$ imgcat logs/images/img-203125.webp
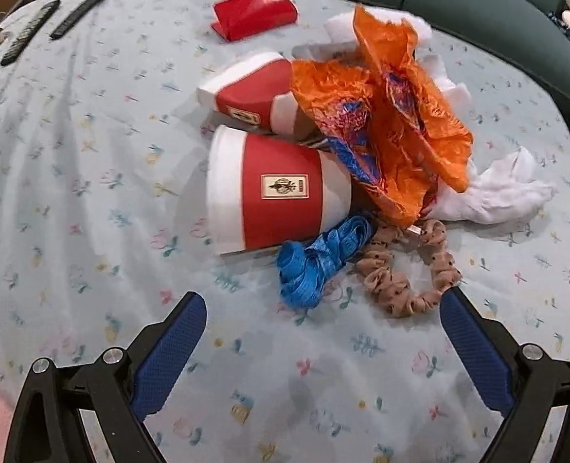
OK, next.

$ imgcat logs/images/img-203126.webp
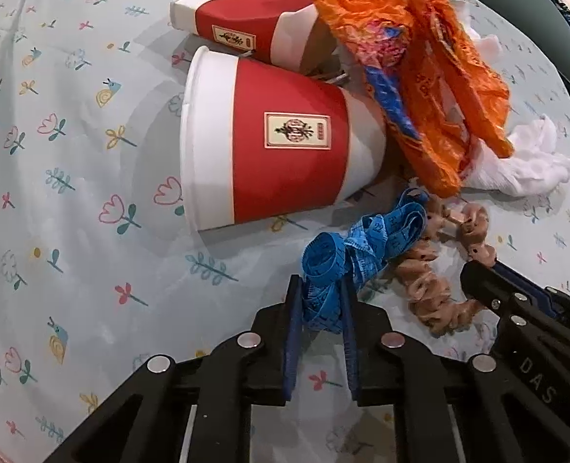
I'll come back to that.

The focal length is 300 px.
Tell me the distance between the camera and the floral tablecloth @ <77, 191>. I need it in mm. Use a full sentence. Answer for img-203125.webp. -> From the lens, the floral tablecloth @ <77, 191> is about 204 millimetres away.
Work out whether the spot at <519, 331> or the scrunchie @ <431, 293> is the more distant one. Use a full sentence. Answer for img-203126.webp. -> Between the spot at <519, 331> and the scrunchie @ <431, 293>, the greater distance from the camera belongs to the scrunchie @ <431, 293>.
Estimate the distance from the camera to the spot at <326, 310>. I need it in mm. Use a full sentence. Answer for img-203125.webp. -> Along the camera's viewing axis, the spot at <326, 310> is 186 millimetres out.
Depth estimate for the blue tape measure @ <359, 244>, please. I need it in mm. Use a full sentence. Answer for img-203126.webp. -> The camera sees the blue tape measure @ <359, 244> at a depth of 119 millimetres.
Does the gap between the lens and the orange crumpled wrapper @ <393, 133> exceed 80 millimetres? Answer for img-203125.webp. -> Yes
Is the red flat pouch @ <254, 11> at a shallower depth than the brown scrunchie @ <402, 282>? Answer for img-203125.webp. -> No
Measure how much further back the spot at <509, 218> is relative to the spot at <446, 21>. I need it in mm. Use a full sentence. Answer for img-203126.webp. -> The front-to-back separation from the spot at <446, 21> back to the spot at <509, 218> is 39 millimetres.
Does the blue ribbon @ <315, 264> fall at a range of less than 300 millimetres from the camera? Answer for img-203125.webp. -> Yes
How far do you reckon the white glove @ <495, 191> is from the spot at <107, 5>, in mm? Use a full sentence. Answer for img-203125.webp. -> Between the white glove @ <495, 191> and the spot at <107, 5>, the distance is 590 millimetres.
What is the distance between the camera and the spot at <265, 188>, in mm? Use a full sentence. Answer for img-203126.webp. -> From where the picture was taken, the spot at <265, 188> is about 118 millimetres away.
